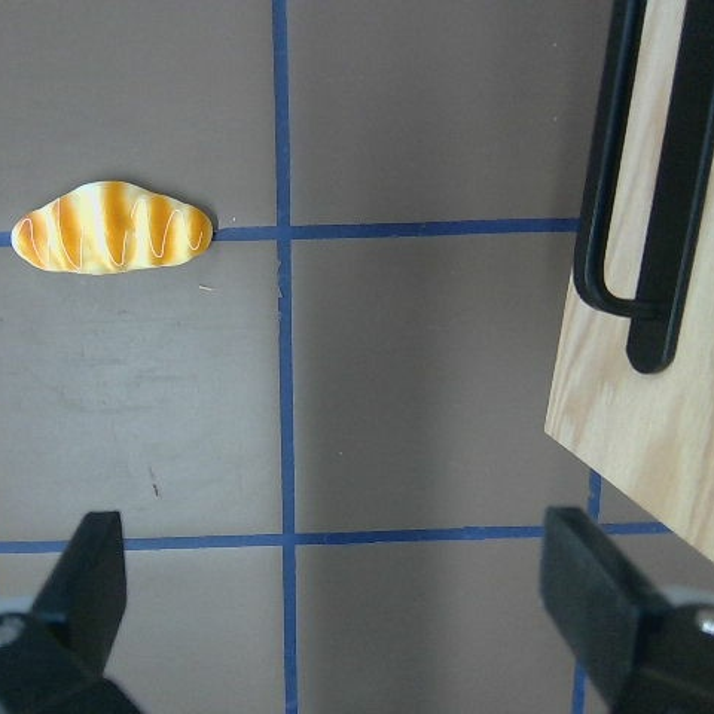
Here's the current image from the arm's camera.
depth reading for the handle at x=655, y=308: 29.0 centimetres
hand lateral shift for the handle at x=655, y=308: 14.1 centimetres to the right
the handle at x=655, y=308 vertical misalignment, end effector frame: 3.0 centimetres up
